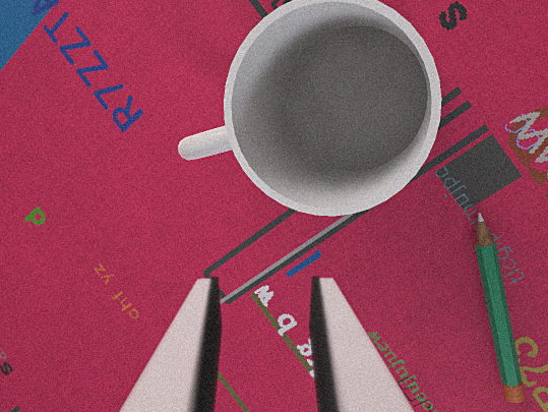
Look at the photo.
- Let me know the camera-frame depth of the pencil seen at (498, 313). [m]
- About 0.246 m
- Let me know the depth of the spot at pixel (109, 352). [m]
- About 0.332 m
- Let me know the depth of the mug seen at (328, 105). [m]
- About 0.250 m
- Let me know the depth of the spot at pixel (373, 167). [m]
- About 0.251 m
